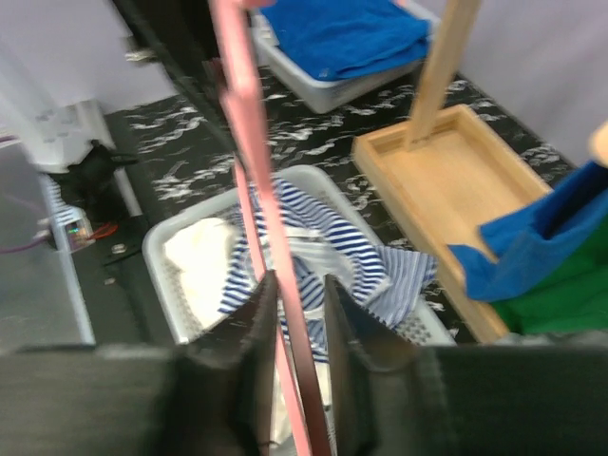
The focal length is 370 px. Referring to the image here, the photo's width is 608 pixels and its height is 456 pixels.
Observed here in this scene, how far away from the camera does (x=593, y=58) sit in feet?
1.958

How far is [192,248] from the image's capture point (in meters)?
0.474

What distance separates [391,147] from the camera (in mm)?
692

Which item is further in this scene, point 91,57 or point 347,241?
point 91,57

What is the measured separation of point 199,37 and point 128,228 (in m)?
0.491

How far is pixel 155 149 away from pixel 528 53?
0.723 meters

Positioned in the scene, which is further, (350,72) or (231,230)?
(350,72)

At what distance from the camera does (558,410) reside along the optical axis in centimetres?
3.0

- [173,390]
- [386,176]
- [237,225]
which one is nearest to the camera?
[173,390]

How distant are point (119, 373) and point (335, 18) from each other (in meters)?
0.816

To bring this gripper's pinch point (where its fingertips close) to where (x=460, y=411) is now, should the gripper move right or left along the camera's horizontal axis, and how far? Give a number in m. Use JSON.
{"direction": "right", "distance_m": 0.020}

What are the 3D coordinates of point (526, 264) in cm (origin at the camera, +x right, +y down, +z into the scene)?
(21.0, 3.1, 35.4)

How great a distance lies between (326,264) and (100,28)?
25.35 inches

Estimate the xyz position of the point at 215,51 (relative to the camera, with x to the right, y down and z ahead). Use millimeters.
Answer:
(-49, -95, 194)

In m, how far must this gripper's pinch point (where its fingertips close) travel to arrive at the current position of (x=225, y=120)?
0.104

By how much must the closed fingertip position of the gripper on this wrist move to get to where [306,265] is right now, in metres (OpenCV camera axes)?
(0.000, 0.018, 0.273)

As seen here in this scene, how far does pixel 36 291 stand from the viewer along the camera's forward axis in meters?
0.550

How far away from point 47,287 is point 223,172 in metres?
0.329

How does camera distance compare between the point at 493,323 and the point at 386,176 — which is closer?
the point at 493,323

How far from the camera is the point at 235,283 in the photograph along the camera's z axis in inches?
17.29

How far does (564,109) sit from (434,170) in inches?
10.34

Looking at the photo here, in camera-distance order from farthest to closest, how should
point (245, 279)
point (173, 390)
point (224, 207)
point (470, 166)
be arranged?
point (470, 166) → point (224, 207) → point (245, 279) → point (173, 390)

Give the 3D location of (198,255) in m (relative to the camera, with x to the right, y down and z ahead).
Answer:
(-0.138, 0.029, 0.468)

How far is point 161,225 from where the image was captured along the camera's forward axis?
48.9 centimetres

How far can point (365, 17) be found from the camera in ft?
2.462

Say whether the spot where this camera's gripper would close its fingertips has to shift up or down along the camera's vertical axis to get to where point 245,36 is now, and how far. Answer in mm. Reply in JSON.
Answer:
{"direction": "up", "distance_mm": 84}

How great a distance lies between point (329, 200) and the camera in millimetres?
530
